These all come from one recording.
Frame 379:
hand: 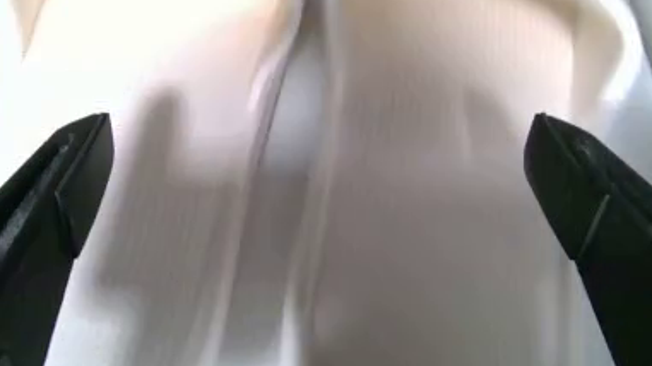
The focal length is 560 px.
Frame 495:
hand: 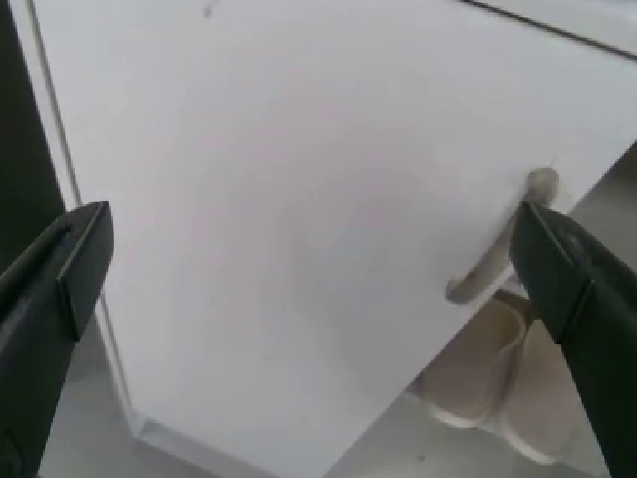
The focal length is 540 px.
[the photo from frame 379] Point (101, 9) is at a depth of 16.6 centimetres.
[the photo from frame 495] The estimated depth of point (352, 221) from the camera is 33.2 centimetres.
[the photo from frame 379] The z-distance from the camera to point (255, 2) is 17.6 centimetres.
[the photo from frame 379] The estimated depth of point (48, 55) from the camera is 15.8 centimetres.
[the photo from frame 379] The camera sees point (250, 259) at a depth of 16.1 centimetres.
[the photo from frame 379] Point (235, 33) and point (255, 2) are 1.2 centimetres apart.
